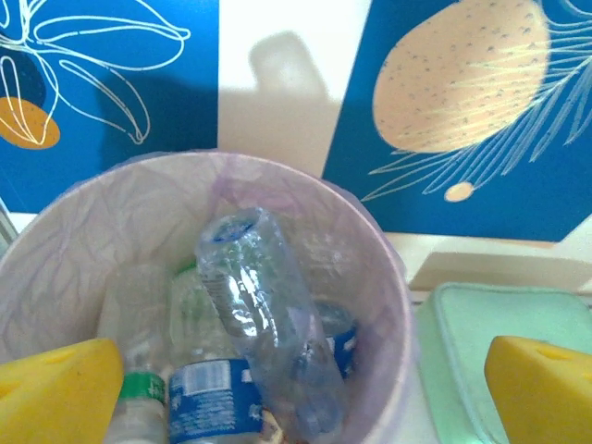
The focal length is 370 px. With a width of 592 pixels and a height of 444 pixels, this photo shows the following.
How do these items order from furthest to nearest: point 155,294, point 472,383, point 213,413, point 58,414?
point 472,383 > point 155,294 > point 213,413 > point 58,414

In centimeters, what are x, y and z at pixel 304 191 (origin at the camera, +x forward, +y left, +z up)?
(32.8, -0.7, 2.7)

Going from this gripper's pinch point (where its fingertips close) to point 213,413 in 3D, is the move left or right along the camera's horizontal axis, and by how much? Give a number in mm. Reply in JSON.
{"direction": "left", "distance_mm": 51}

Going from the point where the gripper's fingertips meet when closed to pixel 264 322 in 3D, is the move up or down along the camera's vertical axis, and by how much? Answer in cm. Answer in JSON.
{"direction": "down", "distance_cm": 2.8}

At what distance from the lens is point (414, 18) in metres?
0.31

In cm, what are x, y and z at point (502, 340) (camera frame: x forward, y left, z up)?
(8.7, -5.0, -2.9)

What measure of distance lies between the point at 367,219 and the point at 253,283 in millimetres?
115

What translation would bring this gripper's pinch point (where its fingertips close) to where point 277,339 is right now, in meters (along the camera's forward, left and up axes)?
(0.132, 0.014, -0.039)

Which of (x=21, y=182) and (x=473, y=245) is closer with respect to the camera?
(x=21, y=182)

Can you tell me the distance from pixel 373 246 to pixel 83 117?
304mm

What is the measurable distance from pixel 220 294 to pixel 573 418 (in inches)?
7.53

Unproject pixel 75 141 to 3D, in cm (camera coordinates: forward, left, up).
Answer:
(37.4, 23.0, 8.3)

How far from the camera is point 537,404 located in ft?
0.24

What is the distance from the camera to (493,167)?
0.45 meters

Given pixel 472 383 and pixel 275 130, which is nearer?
pixel 275 130

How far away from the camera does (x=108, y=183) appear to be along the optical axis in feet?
0.93

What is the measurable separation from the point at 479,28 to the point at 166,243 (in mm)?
357

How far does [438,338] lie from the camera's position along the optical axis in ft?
1.60

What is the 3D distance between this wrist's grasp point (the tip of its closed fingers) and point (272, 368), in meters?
0.14

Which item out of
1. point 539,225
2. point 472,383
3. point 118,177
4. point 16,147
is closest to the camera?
point 118,177

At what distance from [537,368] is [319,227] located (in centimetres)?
26.8

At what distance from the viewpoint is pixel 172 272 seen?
0.39m

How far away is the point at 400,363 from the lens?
0.22 m

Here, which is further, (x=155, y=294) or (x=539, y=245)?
(x=539, y=245)

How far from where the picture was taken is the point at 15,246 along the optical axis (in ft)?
0.74

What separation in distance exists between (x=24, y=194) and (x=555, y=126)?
0.61m

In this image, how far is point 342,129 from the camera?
0.39 m
